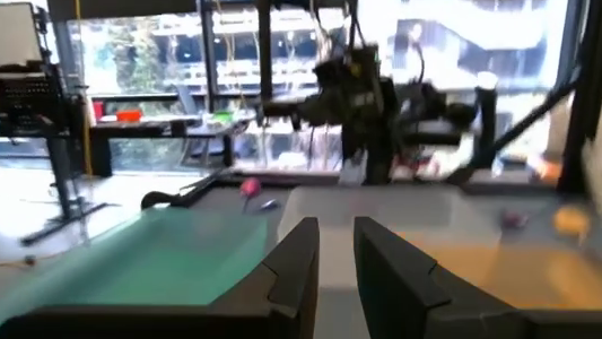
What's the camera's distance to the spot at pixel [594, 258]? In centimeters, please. 49.3
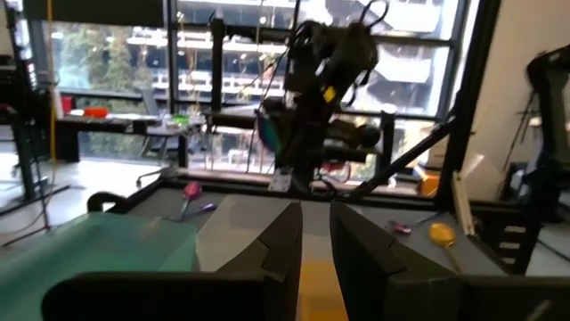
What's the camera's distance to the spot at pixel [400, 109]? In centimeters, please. 354.1
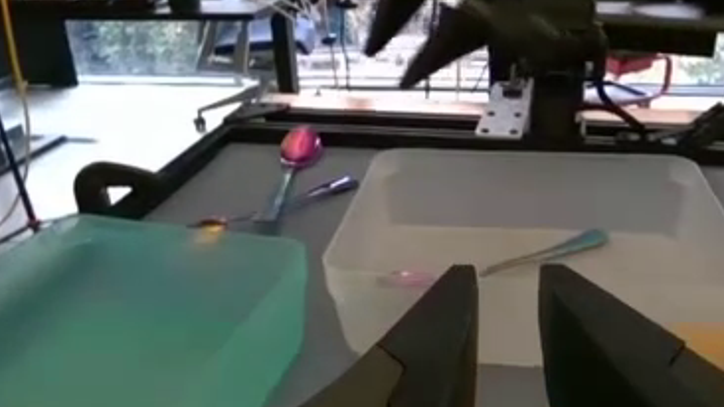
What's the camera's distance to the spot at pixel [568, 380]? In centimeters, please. 8.5
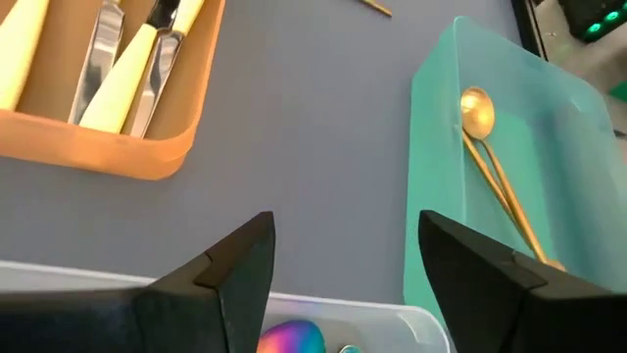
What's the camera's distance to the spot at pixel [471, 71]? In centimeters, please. 31.6
